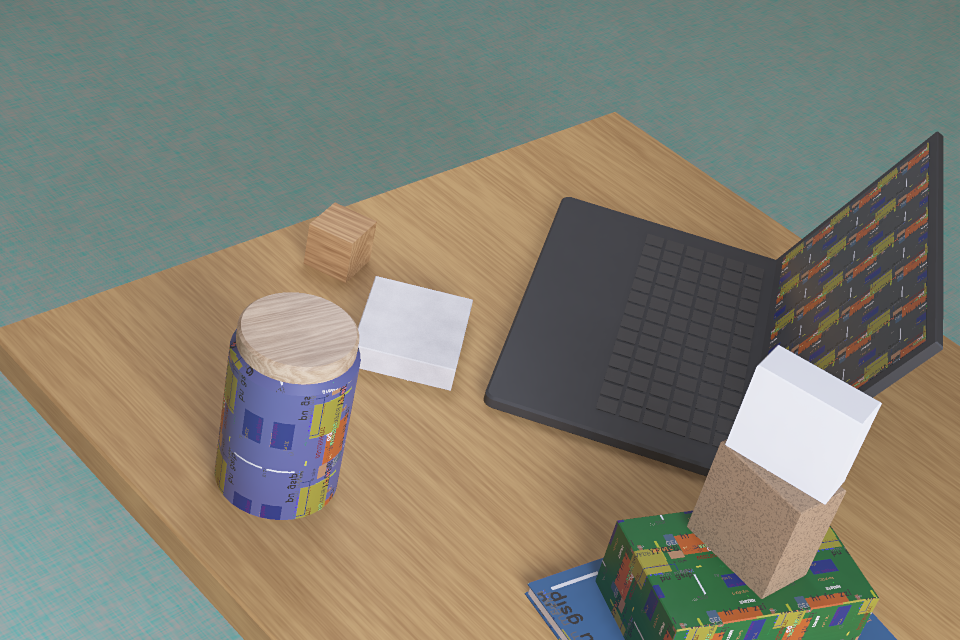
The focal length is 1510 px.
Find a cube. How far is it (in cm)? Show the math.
Location: (339, 242)
Endpoints: (325, 273), (353, 211)
Size in the image = sqrt((353 - 325)^2 + (273 - 211)^2) = 68 px
Real size ≈ 5.8 cm
Depth = focal length * real size / size in the image = 1510 * 5.8 / 68 = 128.8 cm
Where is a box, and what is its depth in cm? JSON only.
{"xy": [712, 601], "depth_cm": 96.6}
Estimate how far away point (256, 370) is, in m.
0.969
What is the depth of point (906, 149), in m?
2.947
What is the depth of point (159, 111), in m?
2.539
